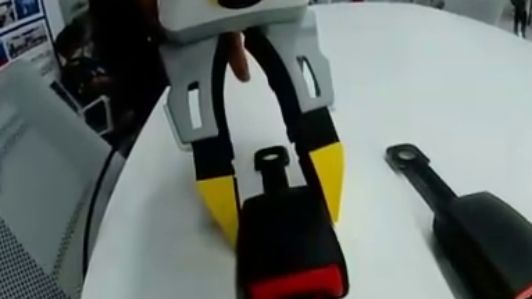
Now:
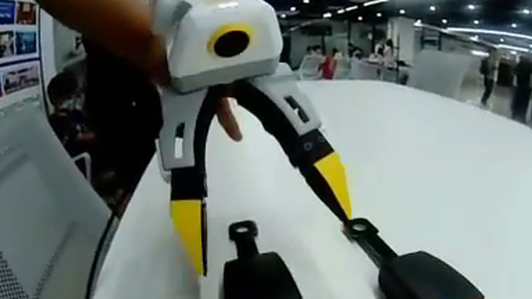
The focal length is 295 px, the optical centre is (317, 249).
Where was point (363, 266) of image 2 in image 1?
[411, 202]
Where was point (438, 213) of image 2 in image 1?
[495, 146]
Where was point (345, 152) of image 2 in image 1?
[384, 71]
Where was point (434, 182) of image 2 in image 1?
[487, 110]
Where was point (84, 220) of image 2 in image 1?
[87, 167]
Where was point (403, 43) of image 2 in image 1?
out of view
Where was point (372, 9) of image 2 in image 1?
out of view
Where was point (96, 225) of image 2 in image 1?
[102, 170]
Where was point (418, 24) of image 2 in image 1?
out of view
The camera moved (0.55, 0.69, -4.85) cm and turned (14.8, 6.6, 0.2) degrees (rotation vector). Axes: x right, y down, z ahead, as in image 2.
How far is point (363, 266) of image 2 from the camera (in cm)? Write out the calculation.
Match in image 1: (411, 202)
Lens distortion: small
With the camera's turn undone = (411, 202) rotated by (-14.8, -6.6, -0.2) degrees = (374, 279)
Disparity in y = 279 − 266 = 13 px
Pixels from centre = 279 − 249 = 30 px
Depth = (focal length × move down − pixels from centre × move ahead) / disparity = (295 × 0.69 − 30 × (-4.85)) / 13 = (203.55 − (-145.5)) / 13 = 349.05 / 13 = 26.9 cm
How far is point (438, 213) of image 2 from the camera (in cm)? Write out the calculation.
Match in image 1: (495, 146)
Lens distortion: too large to triangulate
Depth by eye ≈ 34.0 cm
